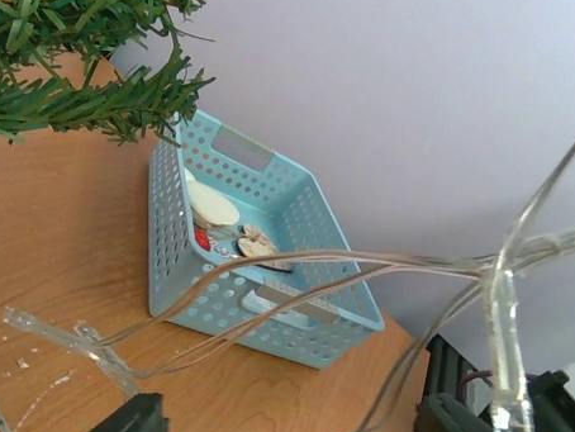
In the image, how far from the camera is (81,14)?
5.33 inches

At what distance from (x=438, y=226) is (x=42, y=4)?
662 millimetres

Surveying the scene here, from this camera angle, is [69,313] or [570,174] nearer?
[69,313]

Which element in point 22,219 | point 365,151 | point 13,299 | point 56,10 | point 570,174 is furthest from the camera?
point 365,151

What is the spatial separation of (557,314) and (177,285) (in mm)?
569

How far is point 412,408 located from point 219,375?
258mm

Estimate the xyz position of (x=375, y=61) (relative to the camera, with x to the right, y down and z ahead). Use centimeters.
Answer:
(12.6, -21.9, 72.0)

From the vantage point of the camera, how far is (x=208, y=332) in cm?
41.9

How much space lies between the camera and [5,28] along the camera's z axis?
5.14 inches

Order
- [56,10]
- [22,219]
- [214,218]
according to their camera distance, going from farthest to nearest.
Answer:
[214,218]
[22,219]
[56,10]

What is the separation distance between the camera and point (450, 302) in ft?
2.359

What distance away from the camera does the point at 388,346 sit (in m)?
0.623

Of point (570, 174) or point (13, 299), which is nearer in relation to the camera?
point (13, 299)

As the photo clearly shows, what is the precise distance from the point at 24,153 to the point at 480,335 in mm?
646

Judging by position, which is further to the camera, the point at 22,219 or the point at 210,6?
the point at 210,6

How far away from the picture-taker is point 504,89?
2.187 ft

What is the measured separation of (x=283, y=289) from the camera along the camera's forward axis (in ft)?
1.281

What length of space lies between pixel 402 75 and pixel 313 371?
1.448ft

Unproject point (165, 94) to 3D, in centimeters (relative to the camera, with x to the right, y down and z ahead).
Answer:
(-4.5, -4.5, 18.5)

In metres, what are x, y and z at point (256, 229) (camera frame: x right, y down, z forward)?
(-0.038, 0.018, 0.618)

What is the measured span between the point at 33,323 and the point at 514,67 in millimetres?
633

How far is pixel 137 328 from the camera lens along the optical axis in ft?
1.230

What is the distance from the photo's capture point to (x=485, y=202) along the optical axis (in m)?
0.699
